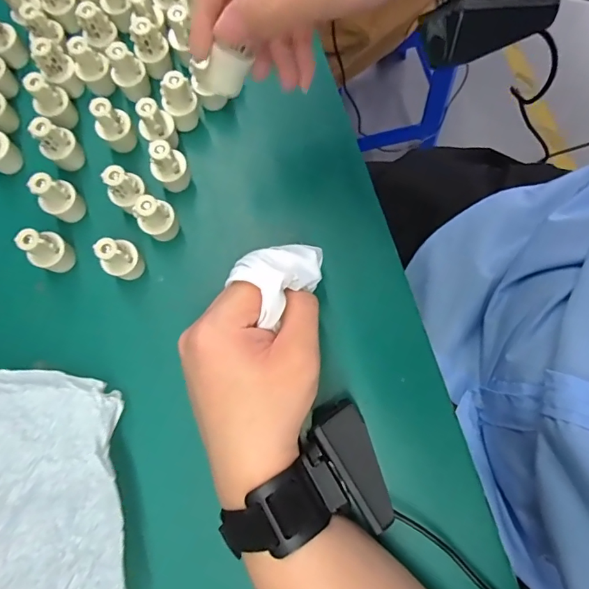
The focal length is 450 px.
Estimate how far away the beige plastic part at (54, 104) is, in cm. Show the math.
Edges: (22, 83), (78, 120)
Physical size ≈ 4.7 cm
Size in pixels = √((78 - 22)² + (120 - 83)²) = 67 px
Distance from the camera = focal length × physical size / size in pixels = 450 × 4.7 / 67 = 31.6 cm
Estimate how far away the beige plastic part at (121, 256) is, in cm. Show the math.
Edges: (98, 259), (143, 259)
Physical size ≈ 3.0 cm
Size in pixels = 143 - 98 = 45 px
Distance from the camera = focal length × physical size / size in pixels = 450 × 3.0 / 45 = 30.0 cm
